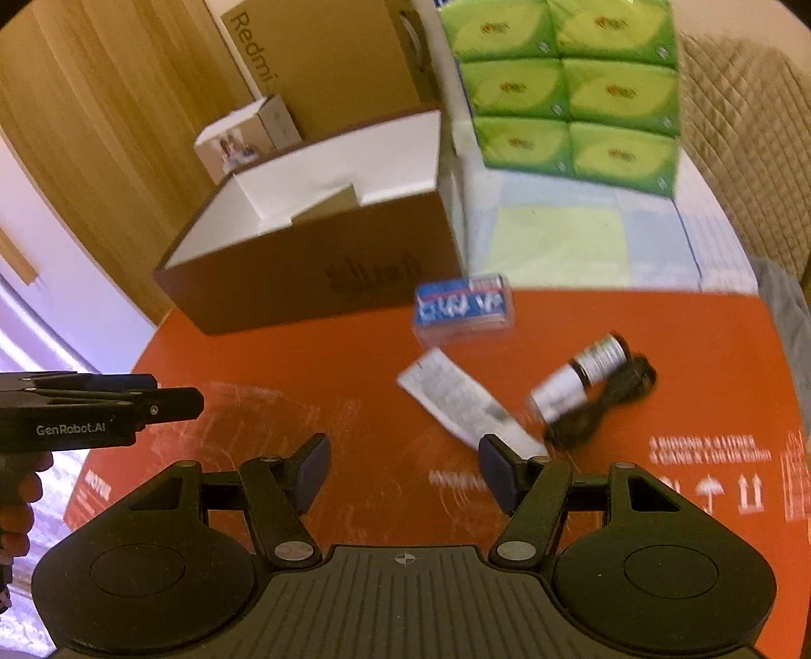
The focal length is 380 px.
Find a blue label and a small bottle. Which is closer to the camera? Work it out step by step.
Blue label: pixel (477, 296), depth ≈ 30.9 cm
Small bottle: pixel (561, 392), depth ≈ 24.8 cm
Comparison: 24.8 < 30.9
Answer: small bottle
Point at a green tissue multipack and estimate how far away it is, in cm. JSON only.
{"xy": [502, 87], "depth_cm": 36.3}
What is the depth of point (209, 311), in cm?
40.7
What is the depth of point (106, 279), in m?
0.442
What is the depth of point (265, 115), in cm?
48.4
